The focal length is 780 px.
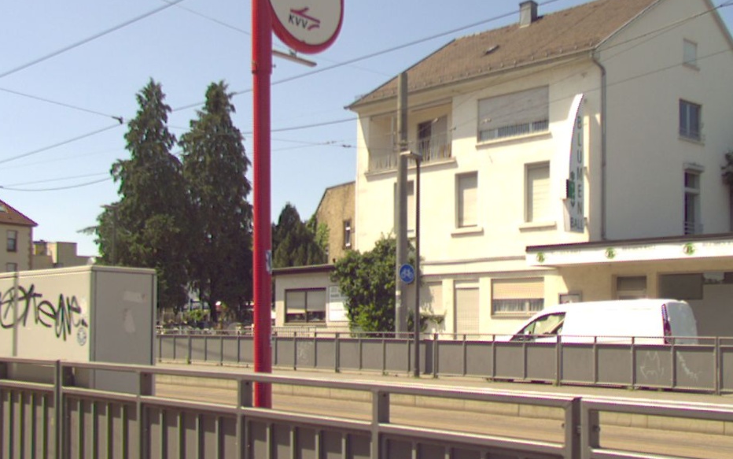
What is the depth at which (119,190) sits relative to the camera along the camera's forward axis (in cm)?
4873

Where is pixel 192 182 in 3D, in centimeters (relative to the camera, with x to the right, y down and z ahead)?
(-1121, -290, 5113)

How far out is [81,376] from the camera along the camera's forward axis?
3850 millimetres

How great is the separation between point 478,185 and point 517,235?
2520mm

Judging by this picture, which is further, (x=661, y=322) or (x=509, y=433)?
(x=661, y=322)

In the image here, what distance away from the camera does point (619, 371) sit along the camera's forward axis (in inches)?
530

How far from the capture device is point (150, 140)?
49487mm

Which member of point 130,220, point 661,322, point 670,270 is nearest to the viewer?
point 661,322

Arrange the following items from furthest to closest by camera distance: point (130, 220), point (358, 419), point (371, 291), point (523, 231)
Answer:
point (130, 220) > point (371, 291) > point (523, 231) > point (358, 419)

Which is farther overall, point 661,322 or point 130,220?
point 130,220

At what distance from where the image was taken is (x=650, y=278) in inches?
961

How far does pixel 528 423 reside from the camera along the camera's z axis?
36.3 ft

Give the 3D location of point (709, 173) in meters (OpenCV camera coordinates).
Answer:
(13.04, -2.06, 29.85)

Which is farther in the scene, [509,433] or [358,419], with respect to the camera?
[358,419]

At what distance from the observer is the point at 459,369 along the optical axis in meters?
15.7

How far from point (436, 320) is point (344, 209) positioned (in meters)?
34.0

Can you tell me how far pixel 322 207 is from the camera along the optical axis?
65.9m

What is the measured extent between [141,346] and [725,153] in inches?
1213

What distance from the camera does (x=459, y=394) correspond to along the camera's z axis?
12.4m

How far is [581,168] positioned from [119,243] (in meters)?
29.5

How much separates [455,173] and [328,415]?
60.6ft

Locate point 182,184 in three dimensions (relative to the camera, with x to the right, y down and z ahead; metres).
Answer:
(-11.60, -2.70, 50.10)

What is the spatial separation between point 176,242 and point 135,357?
150 feet
